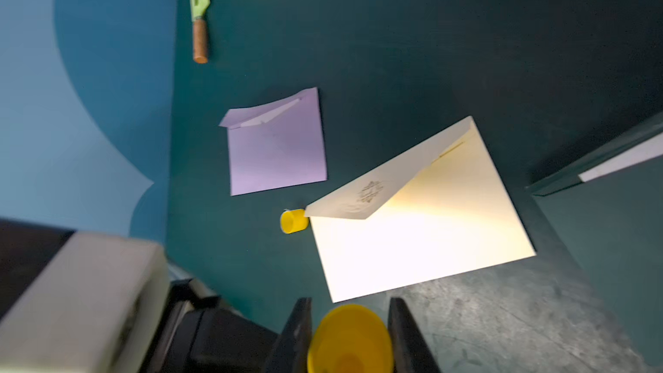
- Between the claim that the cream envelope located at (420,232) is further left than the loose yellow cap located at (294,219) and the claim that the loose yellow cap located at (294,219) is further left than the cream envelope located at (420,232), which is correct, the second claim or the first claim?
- the second claim
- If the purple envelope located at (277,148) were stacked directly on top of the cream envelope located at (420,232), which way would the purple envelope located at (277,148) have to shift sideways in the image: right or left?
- right
